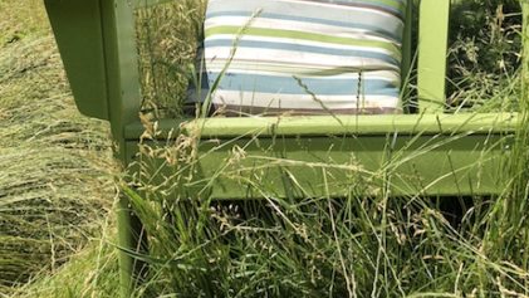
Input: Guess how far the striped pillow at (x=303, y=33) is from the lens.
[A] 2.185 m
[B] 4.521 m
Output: A
